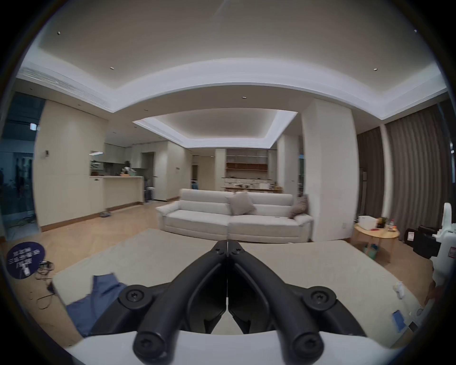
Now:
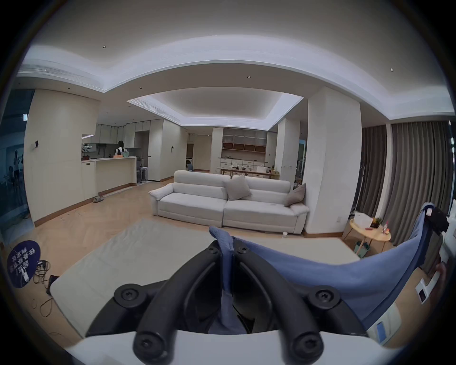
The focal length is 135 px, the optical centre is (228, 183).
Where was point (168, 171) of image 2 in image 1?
[175, 191]
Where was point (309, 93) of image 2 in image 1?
[301, 107]
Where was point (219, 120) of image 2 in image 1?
[221, 141]
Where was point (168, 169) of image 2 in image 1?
[174, 190]
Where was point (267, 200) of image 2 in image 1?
[270, 214]
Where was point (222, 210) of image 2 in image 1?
[227, 224]
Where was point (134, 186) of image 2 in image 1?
[141, 205]
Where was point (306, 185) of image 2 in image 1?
[308, 196]
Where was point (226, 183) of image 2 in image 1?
[229, 198]
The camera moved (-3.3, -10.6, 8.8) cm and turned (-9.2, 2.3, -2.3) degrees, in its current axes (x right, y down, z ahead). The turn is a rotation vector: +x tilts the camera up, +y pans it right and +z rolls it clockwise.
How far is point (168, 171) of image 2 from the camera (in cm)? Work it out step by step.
Same point in image 1: (175, 191)
Lens distortion: small
Corrected for the turn = (175, 191) rotated by (9.2, -2.3, 2.3) degrees = (169, 167)
Shift in y = 167 − 171 = -4 px, too small to triangulate
Estimated depth ≈ 525.7 cm
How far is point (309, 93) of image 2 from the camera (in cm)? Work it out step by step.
Same point in image 1: (301, 107)
Lens distortion: too large to triangulate
Estimated depth ≈ 168.8 cm
